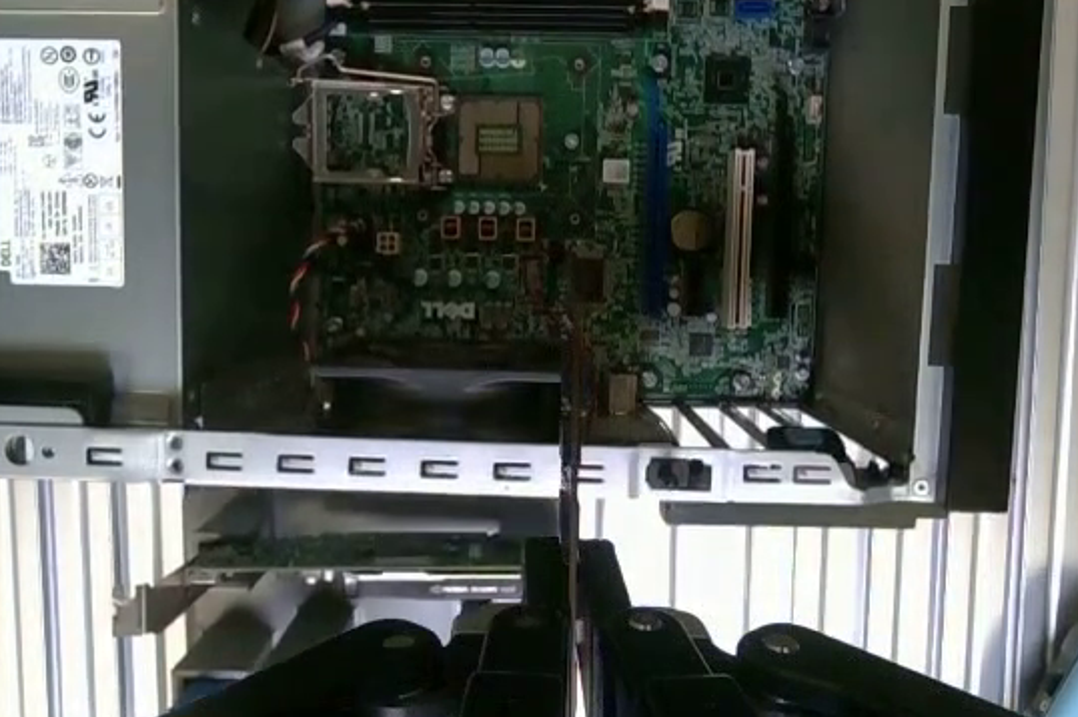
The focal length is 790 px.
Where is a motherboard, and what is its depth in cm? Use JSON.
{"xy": [562, 129], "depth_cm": 38.7}
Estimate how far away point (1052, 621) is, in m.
0.415
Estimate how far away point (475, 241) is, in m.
0.392
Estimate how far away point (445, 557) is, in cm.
35.4
